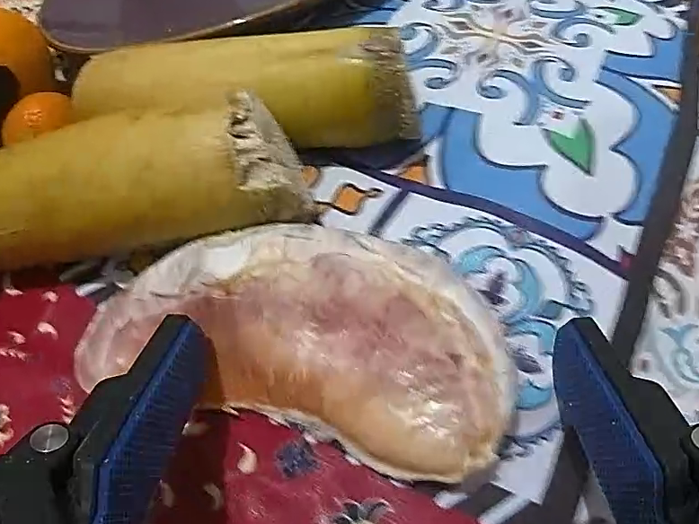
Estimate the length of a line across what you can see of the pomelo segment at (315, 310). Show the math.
Physical span ≈ 4.3 cm
Endpoints: (285, 417), (338, 229)
Span in the image = √((338 − 285)² + (417 − 229)²) = 195 px
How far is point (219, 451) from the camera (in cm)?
10.8
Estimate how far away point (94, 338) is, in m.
0.122
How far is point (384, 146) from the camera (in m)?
0.158
